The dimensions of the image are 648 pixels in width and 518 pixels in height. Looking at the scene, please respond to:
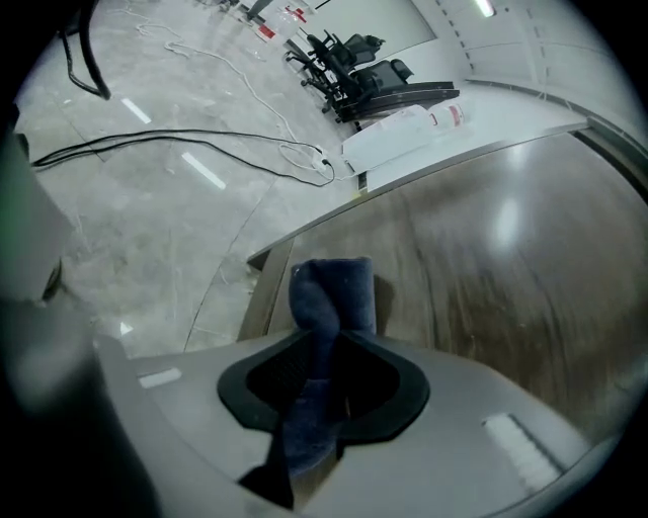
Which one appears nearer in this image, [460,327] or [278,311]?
[460,327]

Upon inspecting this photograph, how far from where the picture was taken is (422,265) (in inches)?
4.32

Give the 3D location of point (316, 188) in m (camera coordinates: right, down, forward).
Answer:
(-0.050, -0.349, 0.756)

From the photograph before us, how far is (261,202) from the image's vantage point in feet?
1.565

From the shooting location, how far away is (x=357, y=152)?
1.208m

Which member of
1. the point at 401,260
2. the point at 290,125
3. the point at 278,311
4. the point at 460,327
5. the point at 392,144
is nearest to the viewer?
the point at 460,327

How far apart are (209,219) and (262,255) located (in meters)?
0.181

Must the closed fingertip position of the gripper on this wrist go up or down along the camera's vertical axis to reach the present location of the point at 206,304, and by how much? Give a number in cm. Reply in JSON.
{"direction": "down", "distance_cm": 5.9}

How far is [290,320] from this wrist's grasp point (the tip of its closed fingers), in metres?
0.075

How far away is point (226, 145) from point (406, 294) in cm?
64.7

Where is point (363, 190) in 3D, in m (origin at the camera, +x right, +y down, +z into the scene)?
(0.321, -0.546, 1.206)

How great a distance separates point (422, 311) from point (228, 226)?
0.452 metres

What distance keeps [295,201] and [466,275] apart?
2.025ft

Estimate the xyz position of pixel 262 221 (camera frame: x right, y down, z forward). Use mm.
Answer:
(-204, -111, 465)

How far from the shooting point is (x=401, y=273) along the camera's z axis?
11.8 cm

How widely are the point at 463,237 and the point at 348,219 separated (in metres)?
0.137

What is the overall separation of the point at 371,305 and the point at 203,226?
41.6 centimetres

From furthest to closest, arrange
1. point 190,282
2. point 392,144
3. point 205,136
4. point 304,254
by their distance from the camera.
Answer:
point 392,144 → point 205,136 → point 190,282 → point 304,254

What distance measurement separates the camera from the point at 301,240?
25.5 cm

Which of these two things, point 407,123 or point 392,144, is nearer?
point 407,123

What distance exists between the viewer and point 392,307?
10.8 cm

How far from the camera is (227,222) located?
1.221 feet

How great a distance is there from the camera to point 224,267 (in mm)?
341

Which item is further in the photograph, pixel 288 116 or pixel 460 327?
pixel 288 116

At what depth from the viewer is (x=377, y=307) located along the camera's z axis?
0.116m

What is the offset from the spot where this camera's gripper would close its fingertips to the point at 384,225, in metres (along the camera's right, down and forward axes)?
(0.071, -0.086, 0.051)

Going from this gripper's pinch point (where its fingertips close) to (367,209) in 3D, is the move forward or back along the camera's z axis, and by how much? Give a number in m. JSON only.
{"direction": "forward", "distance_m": 0.083}
